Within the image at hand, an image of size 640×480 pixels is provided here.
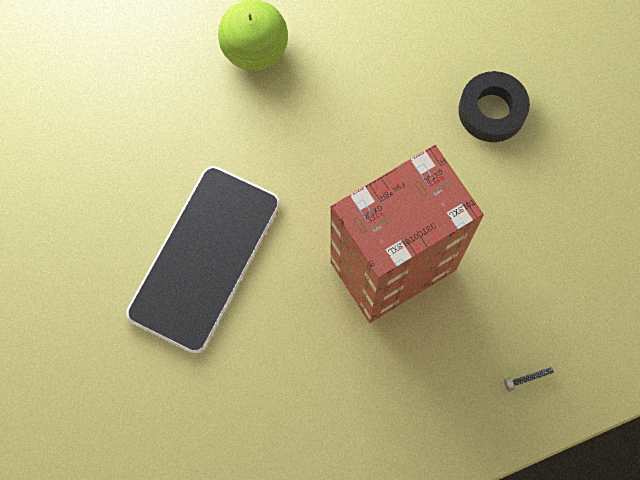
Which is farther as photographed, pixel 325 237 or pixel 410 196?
pixel 325 237

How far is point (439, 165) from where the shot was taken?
0.719 m

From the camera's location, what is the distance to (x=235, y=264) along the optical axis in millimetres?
861

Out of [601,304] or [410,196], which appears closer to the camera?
[410,196]

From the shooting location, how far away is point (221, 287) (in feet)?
2.807

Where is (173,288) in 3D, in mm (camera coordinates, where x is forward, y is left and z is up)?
(856, 127, -42)

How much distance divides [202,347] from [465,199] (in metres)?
0.271

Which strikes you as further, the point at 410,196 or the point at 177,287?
the point at 177,287

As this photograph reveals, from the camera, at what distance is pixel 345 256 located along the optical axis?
775mm

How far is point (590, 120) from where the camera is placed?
35.57 inches

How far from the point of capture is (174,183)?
0.891 m

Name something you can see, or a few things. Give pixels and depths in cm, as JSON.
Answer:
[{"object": "bolt", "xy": [524, 379], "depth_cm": 83.1}, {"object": "phone", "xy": [203, 260], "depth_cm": 86.2}]

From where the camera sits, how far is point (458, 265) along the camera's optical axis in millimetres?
848

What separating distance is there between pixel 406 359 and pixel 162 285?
0.722 feet

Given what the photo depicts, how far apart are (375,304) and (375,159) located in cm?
16.7

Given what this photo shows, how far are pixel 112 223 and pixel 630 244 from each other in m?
0.460

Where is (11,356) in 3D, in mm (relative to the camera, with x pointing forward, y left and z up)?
(849, 265, -100)

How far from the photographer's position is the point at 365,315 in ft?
2.783
